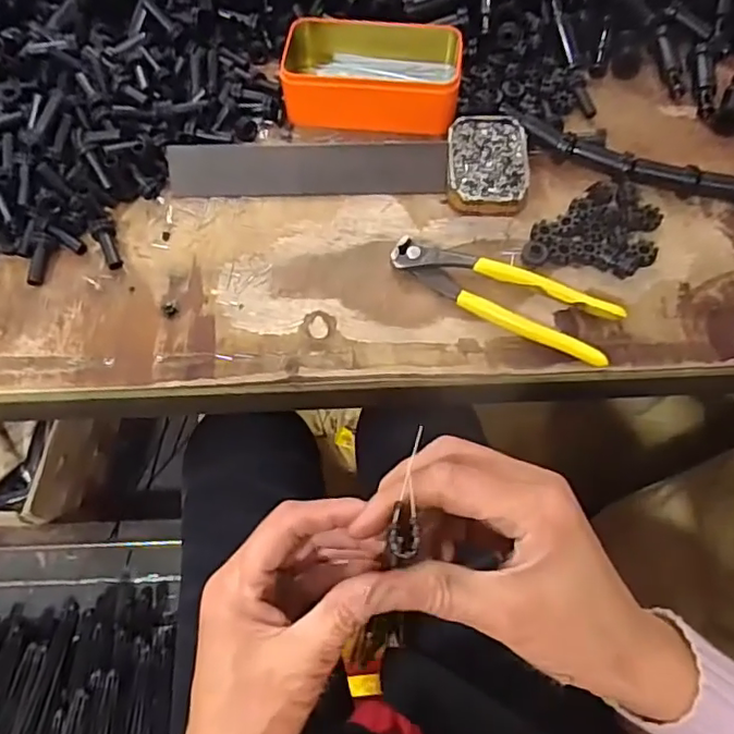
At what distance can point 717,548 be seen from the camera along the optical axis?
0.528 meters

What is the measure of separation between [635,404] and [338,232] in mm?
676

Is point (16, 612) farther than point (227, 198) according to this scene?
Yes

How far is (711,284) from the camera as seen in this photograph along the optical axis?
0.439 m

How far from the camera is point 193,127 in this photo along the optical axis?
19.47 inches

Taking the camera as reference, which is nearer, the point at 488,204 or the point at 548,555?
the point at 548,555

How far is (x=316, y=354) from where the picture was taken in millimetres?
424

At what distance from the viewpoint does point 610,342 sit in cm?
42.3

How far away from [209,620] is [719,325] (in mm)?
378

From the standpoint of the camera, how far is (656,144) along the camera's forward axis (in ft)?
1.620

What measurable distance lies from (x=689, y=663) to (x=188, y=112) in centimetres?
50.2

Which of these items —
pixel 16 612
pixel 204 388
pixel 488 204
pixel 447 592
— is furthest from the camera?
pixel 16 612

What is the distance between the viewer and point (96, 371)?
42.1 centimetres

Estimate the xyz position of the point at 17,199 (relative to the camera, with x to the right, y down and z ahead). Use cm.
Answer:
(-26.0, -12.4, 45.5)

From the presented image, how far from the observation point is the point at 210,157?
18.87 inches

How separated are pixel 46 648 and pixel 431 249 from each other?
2.862ft

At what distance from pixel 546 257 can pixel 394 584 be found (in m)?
0.300

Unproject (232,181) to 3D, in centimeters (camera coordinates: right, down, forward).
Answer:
(-10.7, -14.7, 48.5)

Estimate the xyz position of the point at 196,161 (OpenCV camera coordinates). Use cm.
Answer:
(-13.4, -16.1, 48.0)

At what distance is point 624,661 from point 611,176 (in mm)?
362

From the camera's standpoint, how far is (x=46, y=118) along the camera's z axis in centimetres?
46.1

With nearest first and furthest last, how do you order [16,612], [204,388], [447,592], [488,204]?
[447,592] < [204,388] < [488,204] < [16,612]
